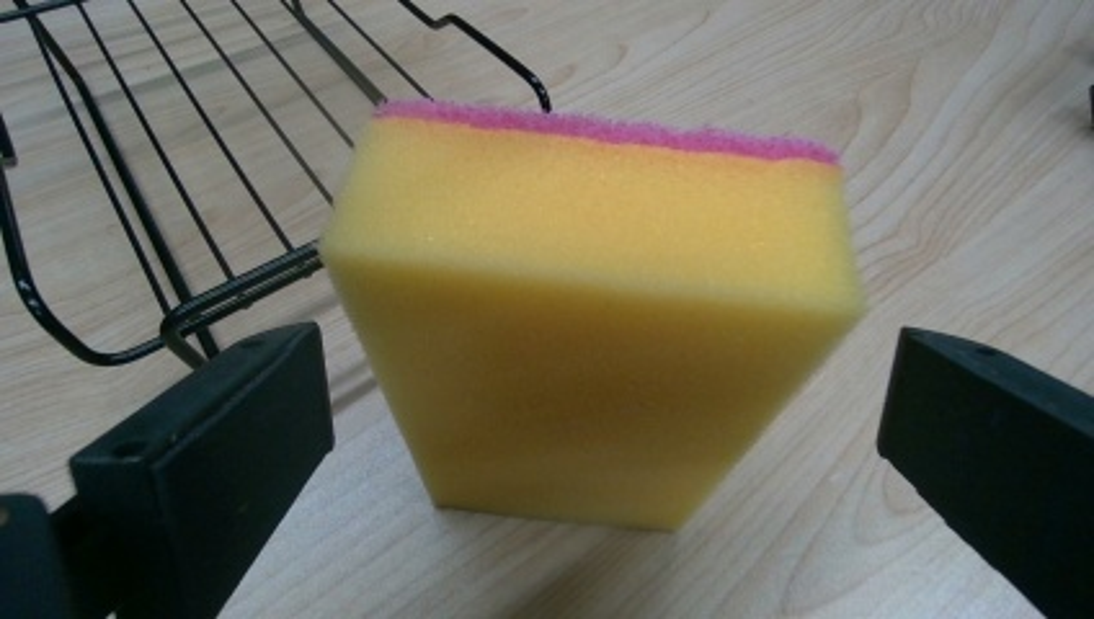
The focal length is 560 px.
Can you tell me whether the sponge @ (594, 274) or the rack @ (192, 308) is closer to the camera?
The sponge
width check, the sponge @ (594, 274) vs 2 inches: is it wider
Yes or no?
Yes
